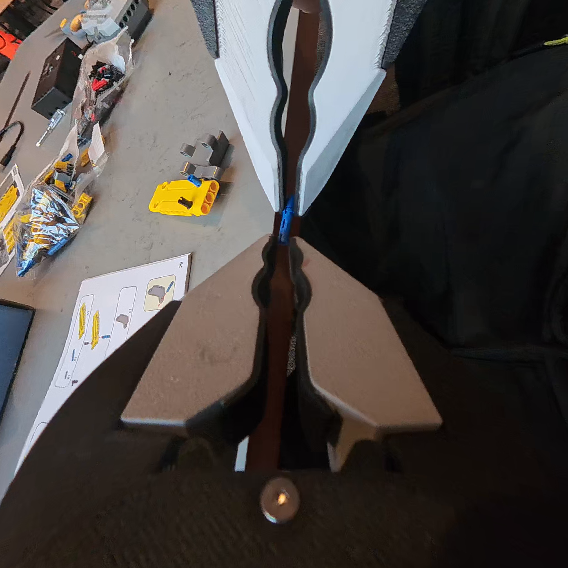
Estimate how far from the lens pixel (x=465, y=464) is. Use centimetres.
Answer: Its depth is about 5.9 centimetres.
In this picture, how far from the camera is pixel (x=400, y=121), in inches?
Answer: Looks like 11.7 inches.
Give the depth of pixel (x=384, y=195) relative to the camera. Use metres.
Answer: Depth: 0.292 metres.
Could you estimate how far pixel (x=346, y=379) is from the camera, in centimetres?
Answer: About 7.4 centimetres from the camera.
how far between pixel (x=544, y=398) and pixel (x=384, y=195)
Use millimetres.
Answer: My estimate is 187 millimetres.
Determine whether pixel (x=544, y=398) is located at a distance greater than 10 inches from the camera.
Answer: No
